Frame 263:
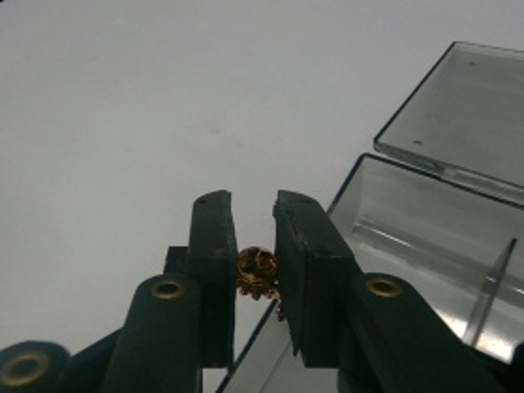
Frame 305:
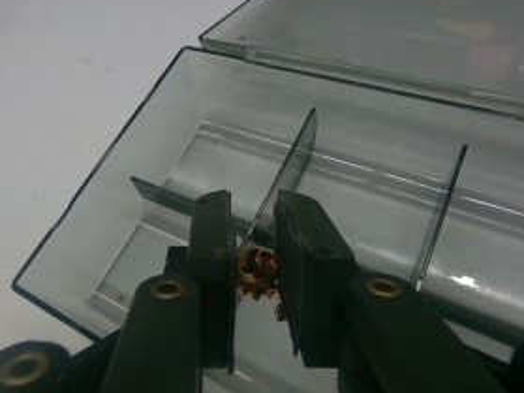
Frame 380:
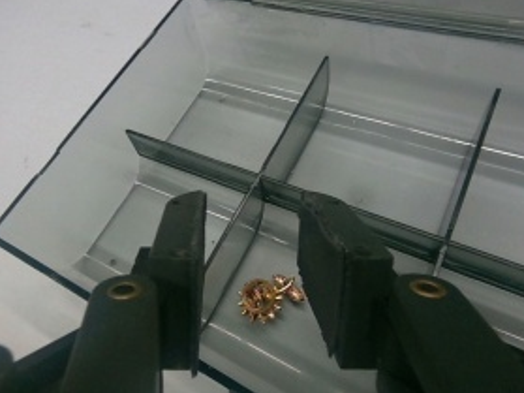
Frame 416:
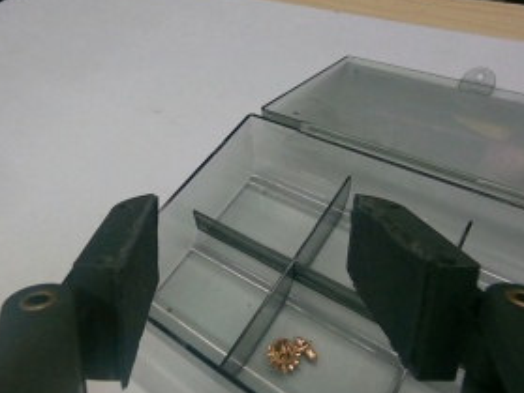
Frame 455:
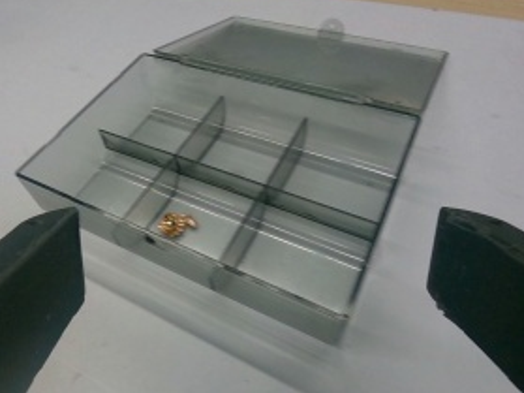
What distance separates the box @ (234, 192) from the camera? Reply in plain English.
I'd estimate 241 mm.

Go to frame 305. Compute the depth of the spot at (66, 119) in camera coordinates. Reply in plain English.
233 mm.

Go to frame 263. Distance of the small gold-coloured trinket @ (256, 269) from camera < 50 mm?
No.

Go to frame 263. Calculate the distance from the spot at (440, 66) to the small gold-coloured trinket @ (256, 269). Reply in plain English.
They're about 211 mm apart.

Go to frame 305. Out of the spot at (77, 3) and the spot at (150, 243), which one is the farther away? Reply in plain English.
The spot at (77, 3) is further.

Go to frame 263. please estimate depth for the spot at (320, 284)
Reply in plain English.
About 71 mm.

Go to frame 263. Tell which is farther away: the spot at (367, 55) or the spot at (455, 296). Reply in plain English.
The spot at (367, 55) is further.

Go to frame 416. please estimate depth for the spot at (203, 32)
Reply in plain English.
The depth is 381 mm.

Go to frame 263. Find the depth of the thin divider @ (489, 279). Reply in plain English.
Roughly 177 mm from the viewpoint.

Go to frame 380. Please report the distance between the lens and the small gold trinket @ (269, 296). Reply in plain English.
Approximately 137 mm.

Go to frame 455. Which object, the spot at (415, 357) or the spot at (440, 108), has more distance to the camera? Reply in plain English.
I'd go with the spot at (440, 108).

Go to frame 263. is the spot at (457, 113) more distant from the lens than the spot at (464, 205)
Yes.

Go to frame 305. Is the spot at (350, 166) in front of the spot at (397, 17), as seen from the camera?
Yes.

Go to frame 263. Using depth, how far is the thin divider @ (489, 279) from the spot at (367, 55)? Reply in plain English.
Around 157 mm, point to point.

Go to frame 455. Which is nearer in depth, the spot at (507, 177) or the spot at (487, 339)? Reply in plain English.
Closer: the spot at (487, 339)

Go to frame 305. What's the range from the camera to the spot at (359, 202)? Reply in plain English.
Looks like 178 mm.

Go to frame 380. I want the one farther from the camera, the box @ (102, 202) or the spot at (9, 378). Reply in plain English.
Looks like the box @ (102, 202).

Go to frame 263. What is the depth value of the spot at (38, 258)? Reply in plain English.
The depth is 224 mm.

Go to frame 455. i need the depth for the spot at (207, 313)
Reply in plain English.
Close to 205 mm.

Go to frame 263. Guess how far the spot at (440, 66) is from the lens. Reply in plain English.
249 mm from the camera.

